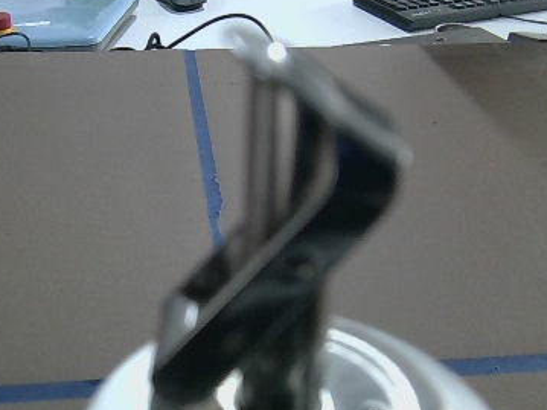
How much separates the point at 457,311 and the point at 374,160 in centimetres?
27.3

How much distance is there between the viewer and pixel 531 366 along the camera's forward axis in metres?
0.33

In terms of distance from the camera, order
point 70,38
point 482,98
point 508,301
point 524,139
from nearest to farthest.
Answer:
point 508,301
point 524,139
point 482,98
point 70,38

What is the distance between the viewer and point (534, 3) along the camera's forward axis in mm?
1108

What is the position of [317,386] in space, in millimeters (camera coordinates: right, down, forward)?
(8, 33, 127)

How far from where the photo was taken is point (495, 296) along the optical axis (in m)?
0.37

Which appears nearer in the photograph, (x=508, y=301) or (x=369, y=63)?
(x=508, y=301)

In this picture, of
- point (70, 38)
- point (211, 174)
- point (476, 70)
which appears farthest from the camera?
point (70, 38)

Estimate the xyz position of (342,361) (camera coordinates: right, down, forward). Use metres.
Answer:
(0.014, 0.031, 0.142)

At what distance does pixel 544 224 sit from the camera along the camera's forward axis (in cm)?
43.3

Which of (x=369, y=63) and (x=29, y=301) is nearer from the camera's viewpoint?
(x=29, y=301)

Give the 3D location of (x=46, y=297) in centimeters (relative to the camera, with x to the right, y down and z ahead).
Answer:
(-11.3, 4.6, 34.1)

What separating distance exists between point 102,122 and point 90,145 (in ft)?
0.12

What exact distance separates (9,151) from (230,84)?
0.636 feet

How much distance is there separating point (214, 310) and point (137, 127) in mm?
406

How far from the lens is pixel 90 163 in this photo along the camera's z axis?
1.500 ft

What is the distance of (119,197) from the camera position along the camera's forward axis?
42.6 cm

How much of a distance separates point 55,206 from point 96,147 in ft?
0.25

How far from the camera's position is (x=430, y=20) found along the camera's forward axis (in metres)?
1.02

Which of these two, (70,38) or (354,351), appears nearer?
(354,351)

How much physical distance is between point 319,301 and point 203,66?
514mm

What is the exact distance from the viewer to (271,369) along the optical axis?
12.2cm

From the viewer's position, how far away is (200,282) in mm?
128
